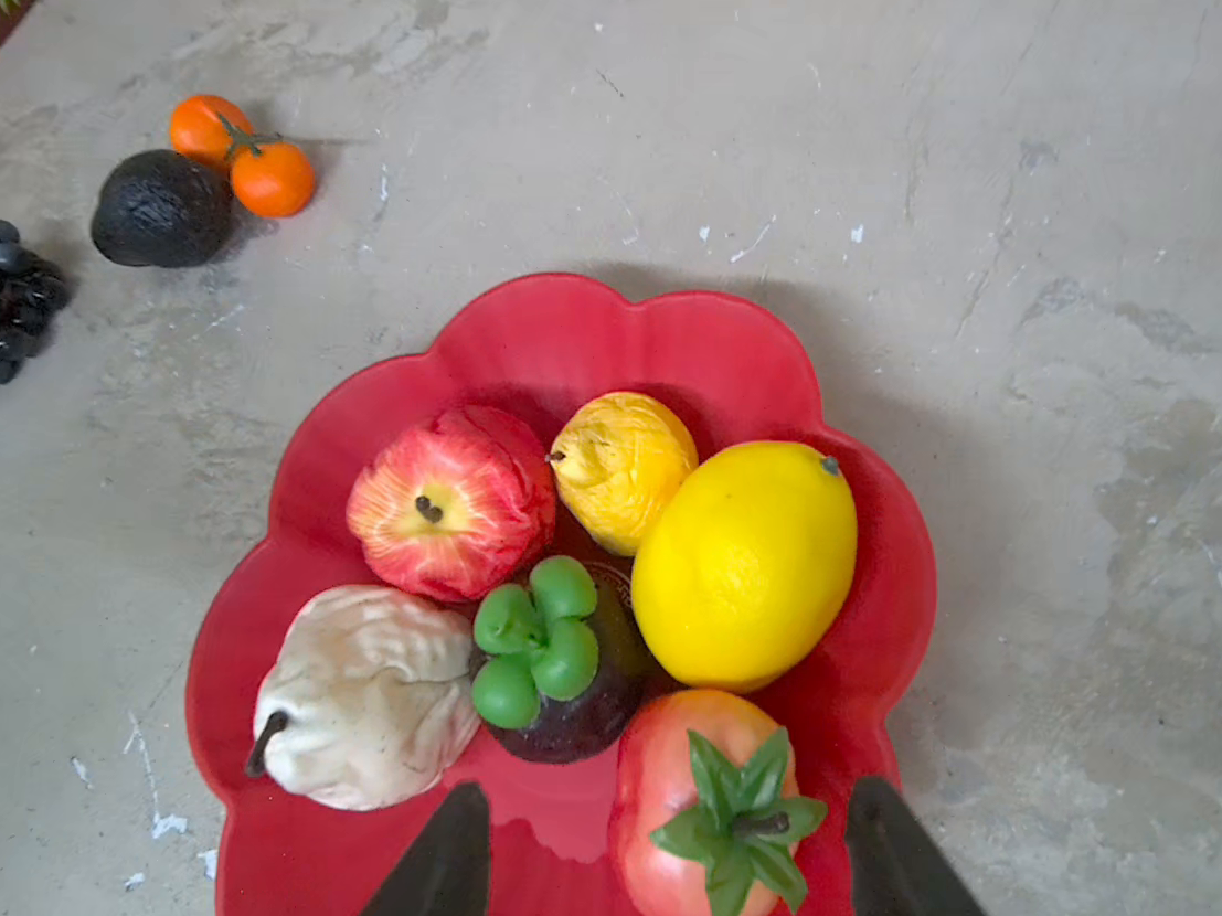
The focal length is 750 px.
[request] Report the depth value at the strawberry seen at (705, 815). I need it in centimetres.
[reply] 19.2 centimeters
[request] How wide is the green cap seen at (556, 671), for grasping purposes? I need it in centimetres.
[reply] 3.7 centimeters
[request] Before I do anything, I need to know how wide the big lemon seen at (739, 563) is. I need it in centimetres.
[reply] 8.1 centimeters
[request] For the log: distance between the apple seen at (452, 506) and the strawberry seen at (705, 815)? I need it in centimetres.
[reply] 12.1 centimeters
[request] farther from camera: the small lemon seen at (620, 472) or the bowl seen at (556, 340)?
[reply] the bowl
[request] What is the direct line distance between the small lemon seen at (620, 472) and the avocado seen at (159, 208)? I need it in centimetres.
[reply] 30.6 centimeters
